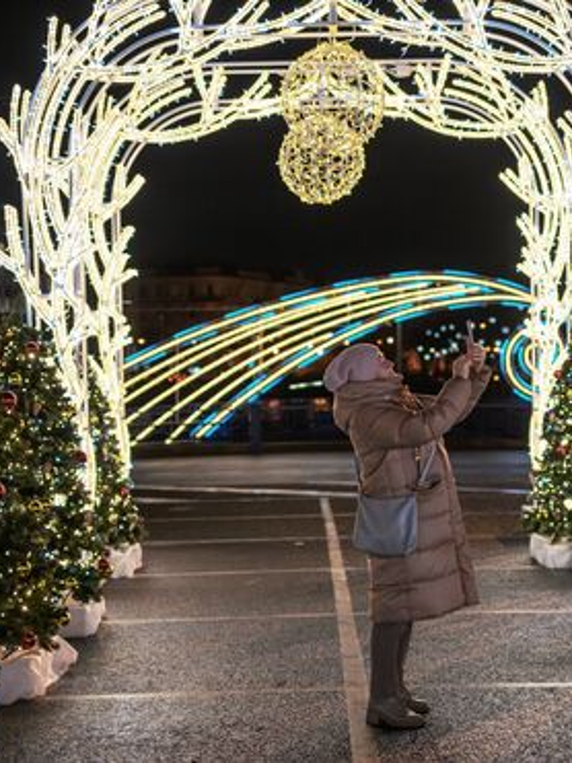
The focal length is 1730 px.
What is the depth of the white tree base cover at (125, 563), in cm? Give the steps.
Edges: (125, 544), (125, 578)
Physical size ≈ 25.9 cm
Size in pixels = 578 - 544 = 34 px
Distance = focal length × physical size / size in pixels = 1730 × 25.9 / 34 = 1317.9 cm
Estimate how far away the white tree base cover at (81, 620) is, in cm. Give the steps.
Edges: (62, 636), (102, 598)
Physical size ≈ 33.7 cm
Size in pixels = √((102 - 62)² + (636 - 598)²) = 55 px
Distance = focal length × physical size / size in pixels = 1730 × 33.7 / 55 = 1060.0 cm
